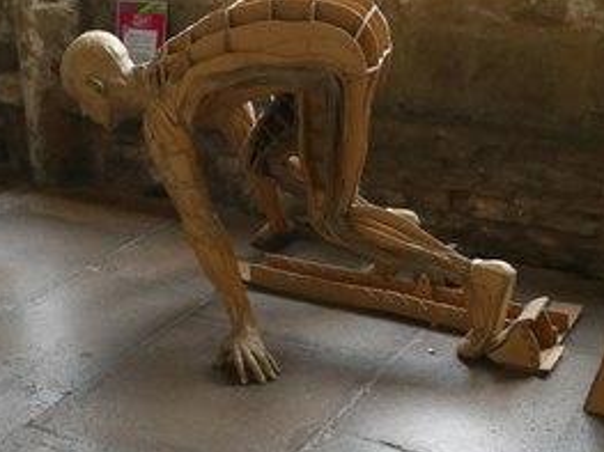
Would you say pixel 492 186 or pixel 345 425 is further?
pixel 492 186

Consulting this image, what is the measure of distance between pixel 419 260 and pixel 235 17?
1.03 meters

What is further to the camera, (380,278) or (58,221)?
(58,221)

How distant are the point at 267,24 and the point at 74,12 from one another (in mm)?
2350

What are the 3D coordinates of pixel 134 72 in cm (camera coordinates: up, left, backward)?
(52, 56, -353)

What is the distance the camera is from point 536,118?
4.39m

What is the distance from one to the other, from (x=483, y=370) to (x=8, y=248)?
2295mm

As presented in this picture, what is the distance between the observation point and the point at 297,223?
4961 millimetres

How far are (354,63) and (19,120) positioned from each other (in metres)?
3.03

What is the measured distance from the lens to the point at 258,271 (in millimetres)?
4357

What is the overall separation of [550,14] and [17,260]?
247 centimetres

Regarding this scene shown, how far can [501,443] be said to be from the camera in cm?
323

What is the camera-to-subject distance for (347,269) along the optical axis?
4.33 meters

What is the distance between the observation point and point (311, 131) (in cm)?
348

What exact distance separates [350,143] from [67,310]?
1475 millimetres

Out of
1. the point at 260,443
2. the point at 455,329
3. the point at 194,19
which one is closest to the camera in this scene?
the point at 260,443

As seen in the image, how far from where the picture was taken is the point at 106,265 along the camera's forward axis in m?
4.60

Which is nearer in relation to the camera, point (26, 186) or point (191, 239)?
point (191, 239)

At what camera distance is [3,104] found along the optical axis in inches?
225

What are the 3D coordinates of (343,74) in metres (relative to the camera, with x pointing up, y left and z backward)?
(0.46, -0.12, -3.23)

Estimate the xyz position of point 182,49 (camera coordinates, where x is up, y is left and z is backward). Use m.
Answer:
(0.57, 0.39, -3.39)

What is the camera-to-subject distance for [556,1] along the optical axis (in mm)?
4181

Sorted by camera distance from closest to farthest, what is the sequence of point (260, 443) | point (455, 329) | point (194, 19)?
point (260, 443) → point (455, 329) → point (194, 19)
